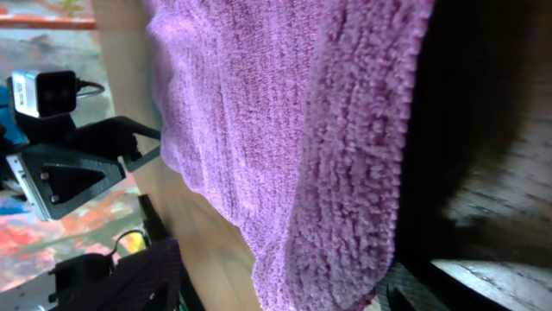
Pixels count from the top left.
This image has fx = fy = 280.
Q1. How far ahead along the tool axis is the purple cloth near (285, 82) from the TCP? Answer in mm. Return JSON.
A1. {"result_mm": 44}

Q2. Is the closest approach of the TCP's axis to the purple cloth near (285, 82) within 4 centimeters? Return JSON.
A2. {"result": false}

